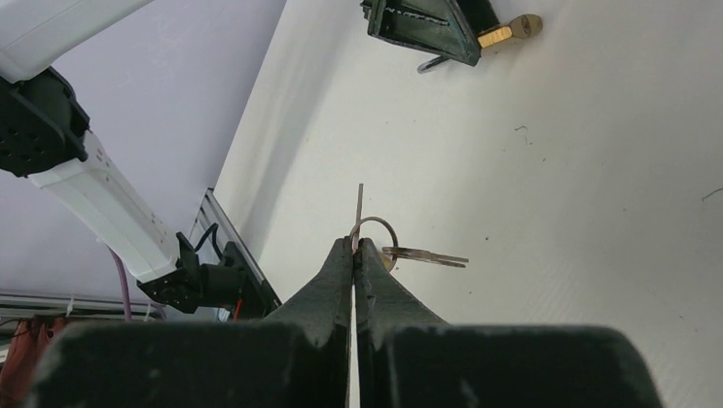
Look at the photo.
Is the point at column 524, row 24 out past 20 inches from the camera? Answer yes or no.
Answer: No.
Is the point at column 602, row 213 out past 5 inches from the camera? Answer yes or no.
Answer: Yes.
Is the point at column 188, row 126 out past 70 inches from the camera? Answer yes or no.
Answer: No.
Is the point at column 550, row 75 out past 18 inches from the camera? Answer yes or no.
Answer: No.
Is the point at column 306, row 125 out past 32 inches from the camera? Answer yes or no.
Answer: No.
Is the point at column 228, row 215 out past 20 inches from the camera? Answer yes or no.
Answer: Yes.
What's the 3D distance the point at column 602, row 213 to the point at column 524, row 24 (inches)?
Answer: Approx. 6.6 inches.
